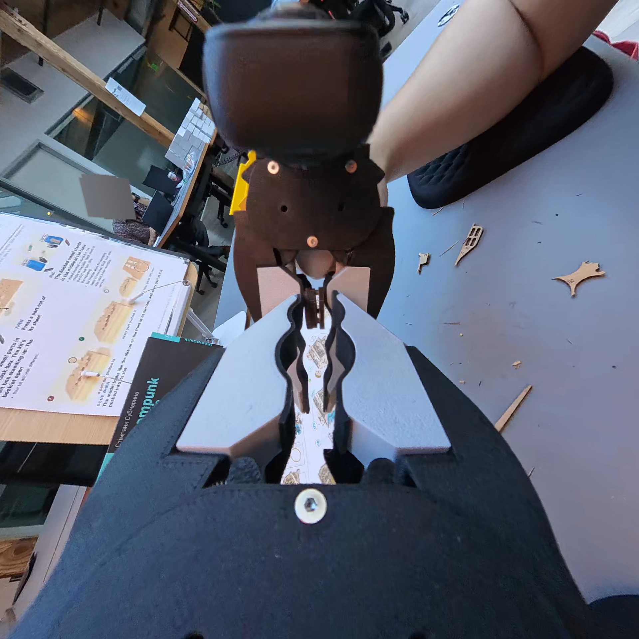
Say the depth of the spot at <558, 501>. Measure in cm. 17.0 cm from the camera.
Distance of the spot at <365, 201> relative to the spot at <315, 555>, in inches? 5.6 in
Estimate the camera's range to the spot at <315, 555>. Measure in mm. The camera is 44 mm from the spot at <315, 555>.
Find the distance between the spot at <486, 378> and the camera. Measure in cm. Maybe 22.3 cm.
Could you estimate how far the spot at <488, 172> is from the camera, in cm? That's 28.0 cm.
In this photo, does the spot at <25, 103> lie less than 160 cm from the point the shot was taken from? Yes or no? no
